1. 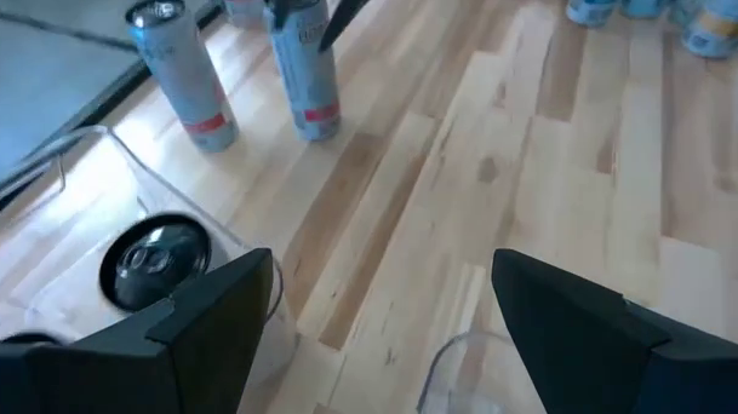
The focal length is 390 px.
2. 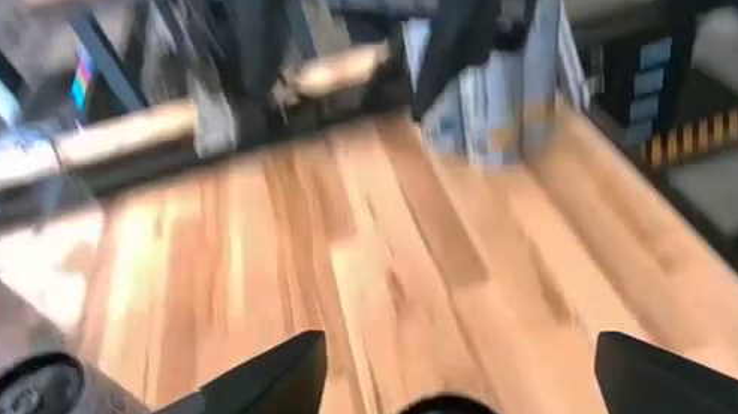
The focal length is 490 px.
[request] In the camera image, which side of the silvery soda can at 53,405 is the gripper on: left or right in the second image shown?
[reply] Right
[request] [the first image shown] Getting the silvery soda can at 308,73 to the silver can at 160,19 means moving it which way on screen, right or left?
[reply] Left
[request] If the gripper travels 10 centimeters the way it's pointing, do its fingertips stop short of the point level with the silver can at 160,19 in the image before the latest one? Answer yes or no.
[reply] Yes
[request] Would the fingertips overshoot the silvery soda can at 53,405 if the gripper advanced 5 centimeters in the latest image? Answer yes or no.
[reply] No
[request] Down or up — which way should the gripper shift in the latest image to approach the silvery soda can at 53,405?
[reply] Down
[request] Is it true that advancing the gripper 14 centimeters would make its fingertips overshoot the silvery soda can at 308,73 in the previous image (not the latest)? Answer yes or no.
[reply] No
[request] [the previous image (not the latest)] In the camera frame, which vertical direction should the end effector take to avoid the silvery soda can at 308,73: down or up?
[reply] Down
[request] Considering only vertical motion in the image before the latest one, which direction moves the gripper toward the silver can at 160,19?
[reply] Up
